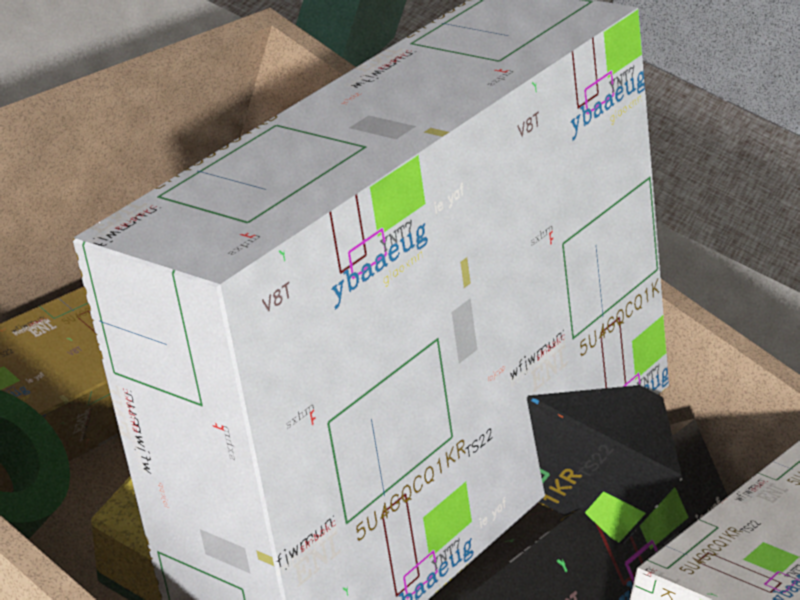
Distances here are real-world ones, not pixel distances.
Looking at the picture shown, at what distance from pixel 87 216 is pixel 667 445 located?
0.850 ft

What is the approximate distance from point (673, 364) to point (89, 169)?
23.9 centimetres

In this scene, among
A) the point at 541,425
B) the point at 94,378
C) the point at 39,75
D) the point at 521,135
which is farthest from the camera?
the point at 39,75

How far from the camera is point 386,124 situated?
60.9cm

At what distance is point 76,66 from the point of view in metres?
0.988

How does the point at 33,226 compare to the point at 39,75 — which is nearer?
the point at 33,226

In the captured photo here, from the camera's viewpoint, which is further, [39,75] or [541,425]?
[39,75]

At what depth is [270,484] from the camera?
1.875 feet

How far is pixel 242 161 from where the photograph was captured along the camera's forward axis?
1.969 ft

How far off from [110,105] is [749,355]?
0.260 m

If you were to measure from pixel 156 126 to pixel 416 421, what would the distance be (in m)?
0.241

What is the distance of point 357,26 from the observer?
2151 mm

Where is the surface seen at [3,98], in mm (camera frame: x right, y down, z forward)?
(-187, -95, 950)

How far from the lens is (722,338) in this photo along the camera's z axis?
2.465 feet

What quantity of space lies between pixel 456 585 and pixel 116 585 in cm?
12.2

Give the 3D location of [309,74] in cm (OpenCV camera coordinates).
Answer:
(-3.7, -9.3, 83.1)

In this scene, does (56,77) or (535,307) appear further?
(56,77)

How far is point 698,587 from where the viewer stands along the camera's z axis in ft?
1.910

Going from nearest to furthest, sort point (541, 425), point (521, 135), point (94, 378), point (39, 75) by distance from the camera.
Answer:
point (521, 135) → point (541, 425) → point (94, 378) → point (39, 75)

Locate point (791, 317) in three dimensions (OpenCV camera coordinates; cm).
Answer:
(19.3, 0.9, 99.5)

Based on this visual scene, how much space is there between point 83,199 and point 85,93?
0.182ft

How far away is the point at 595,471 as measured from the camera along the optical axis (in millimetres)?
680

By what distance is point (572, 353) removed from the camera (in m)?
0.678
